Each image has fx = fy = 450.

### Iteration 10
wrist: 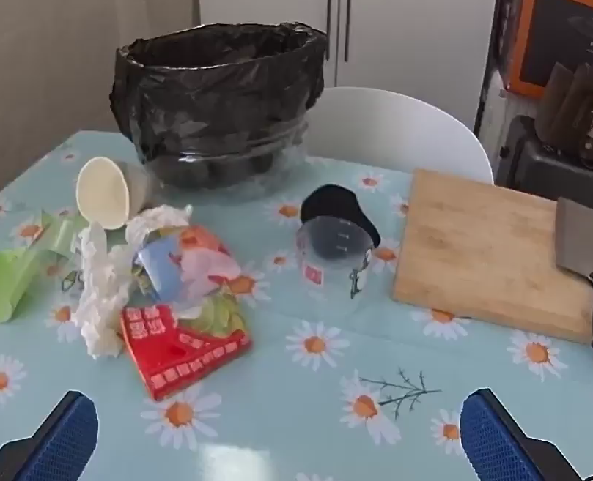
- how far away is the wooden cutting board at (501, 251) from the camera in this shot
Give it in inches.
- 18.8 in.
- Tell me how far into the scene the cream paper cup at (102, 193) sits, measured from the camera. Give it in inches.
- It's about 18.3 in away.
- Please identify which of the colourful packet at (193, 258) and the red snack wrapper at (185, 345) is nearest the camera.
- the red snack wrapper
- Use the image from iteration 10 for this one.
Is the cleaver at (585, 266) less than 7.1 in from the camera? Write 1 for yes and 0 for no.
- 0
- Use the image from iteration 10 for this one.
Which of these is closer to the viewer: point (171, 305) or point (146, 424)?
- point (146, 424)

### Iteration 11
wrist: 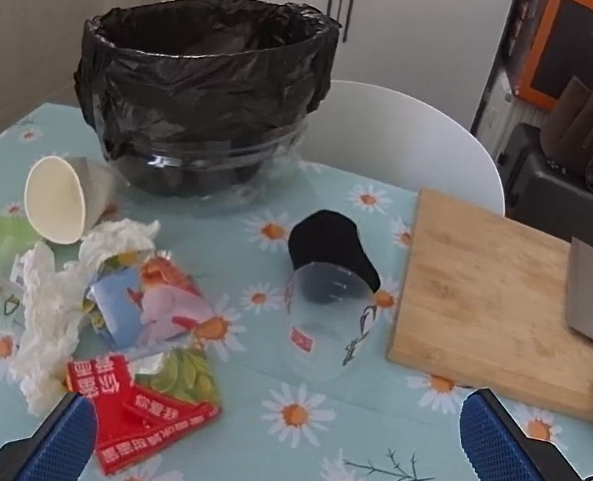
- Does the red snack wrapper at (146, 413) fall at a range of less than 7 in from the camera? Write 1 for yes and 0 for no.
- 0
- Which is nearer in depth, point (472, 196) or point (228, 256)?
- Should be point (228, 256).
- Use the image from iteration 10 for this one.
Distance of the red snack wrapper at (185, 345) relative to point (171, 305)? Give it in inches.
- Straight line: 2.1 in.
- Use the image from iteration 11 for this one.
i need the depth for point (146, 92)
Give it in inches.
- Somewhere near 13.4 in.
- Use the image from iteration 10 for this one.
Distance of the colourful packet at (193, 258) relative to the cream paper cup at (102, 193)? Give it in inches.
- It's about 5.4 in.
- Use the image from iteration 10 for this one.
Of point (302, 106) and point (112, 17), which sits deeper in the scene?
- Point (112, 17) lies farther out.
